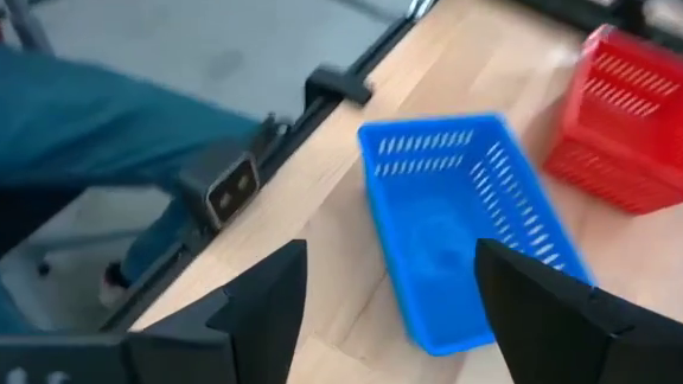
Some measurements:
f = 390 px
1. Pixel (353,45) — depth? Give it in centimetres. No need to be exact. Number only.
153
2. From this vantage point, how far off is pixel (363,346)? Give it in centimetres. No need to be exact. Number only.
24
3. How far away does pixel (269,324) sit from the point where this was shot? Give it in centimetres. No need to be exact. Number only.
7
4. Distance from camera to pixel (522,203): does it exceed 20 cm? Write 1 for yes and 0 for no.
1
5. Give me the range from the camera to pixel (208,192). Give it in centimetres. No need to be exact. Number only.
23
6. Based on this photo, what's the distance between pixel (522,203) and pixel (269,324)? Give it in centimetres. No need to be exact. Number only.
23
